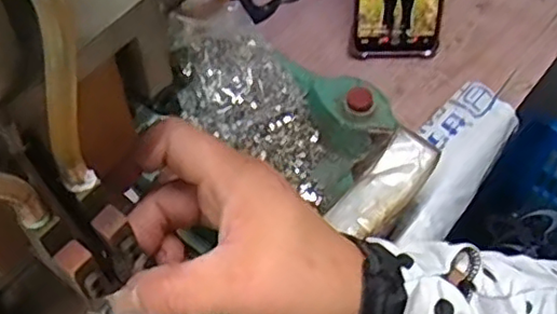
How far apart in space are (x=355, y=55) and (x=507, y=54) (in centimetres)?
14.2

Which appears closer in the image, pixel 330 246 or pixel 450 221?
pixel 330 246

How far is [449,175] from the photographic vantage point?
1.780 feet

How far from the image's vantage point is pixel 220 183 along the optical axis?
25.7cm

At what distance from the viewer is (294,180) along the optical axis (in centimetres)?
46.9

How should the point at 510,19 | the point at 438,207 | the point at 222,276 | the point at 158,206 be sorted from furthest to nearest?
the point at 510,19, the point at 438,207, the point at 158,206, the point at 222,276

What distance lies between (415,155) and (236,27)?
0.163m

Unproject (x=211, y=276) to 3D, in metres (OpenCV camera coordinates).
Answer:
(-0.026, 0.046, 0.247)

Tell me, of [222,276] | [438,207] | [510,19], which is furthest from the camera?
[510,19]

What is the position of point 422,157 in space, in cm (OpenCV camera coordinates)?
(10.1, 0.0, 46.5)

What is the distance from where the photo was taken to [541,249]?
1.033 meters

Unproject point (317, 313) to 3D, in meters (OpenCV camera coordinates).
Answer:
(0.015, 0.062, 0.254)

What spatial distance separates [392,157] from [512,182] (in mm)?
824

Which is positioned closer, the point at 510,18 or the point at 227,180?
the point at 227,180

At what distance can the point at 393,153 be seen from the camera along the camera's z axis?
469 millimetres

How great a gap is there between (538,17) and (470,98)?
0.424 feet

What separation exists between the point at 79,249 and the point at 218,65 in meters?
0.290

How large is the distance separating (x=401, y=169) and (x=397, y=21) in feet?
0.602

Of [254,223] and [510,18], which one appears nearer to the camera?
[254,223]

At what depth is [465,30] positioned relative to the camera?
2.050ft

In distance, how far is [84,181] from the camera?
21.4 centimetres

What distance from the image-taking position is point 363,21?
0.590m

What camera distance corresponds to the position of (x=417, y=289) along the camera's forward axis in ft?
0.893
